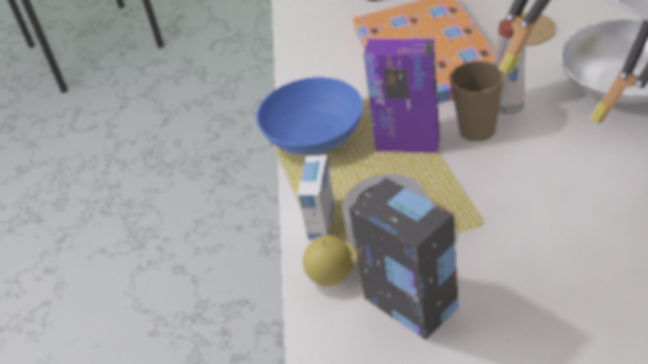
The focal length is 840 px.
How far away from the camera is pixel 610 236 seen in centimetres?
104.4

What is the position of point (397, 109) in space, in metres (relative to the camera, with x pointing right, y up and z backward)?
(0.100, 0.098, -1.153)

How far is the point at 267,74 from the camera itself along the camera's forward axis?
2813mm

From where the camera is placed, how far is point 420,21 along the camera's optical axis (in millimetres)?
1399

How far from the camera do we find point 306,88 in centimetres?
128.6

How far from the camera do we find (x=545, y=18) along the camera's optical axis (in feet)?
4.562

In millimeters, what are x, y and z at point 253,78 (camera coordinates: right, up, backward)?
(-237, 347, -2810)

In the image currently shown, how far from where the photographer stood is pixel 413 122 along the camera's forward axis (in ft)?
3.813

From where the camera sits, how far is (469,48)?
132.6cm

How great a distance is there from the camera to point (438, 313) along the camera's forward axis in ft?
3.160

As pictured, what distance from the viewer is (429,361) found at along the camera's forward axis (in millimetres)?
949
